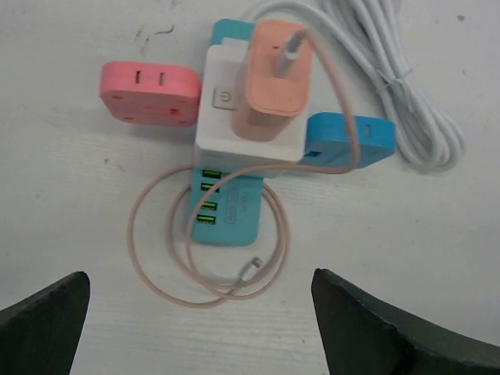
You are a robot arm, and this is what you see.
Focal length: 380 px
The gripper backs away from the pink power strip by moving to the right.
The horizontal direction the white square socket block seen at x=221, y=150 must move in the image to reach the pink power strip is left.
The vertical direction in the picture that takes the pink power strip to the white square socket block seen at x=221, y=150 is down.
